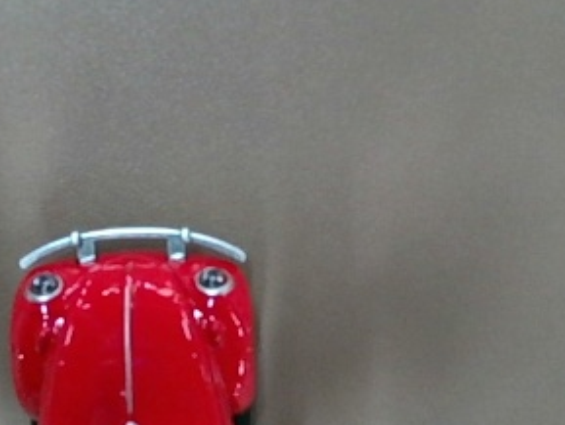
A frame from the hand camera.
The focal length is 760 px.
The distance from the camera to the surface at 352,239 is 16 centimeters.
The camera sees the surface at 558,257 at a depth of 16 centimeters.
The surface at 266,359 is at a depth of 16 centimeters.
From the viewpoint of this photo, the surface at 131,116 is 15 centimeters away.
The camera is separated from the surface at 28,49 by 15 centimeters.
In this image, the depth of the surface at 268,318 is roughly 16 centimeters.
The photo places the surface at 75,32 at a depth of 15 centimeters.
